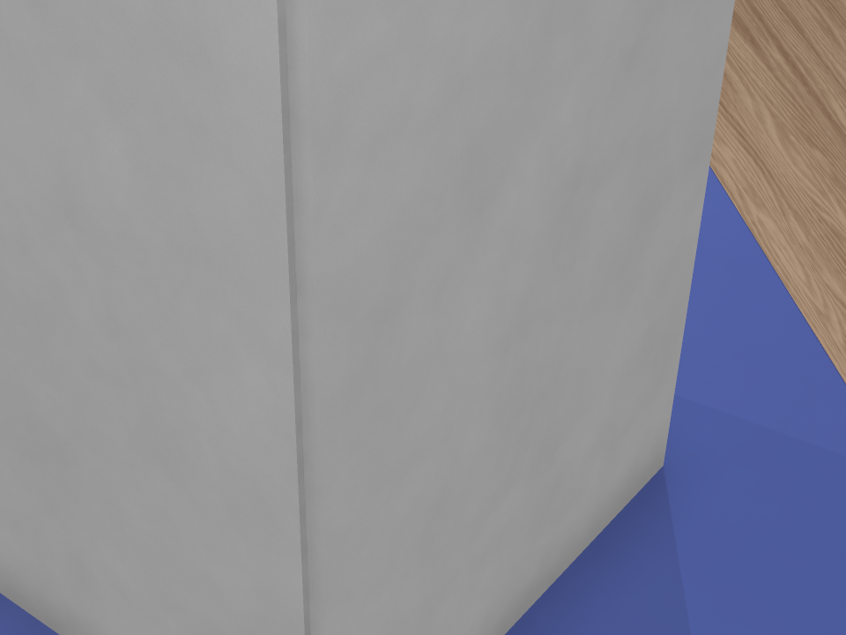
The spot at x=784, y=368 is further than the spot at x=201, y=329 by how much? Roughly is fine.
39 centimeters

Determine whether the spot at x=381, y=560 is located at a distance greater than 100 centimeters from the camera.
no

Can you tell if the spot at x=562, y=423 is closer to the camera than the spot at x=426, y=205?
no

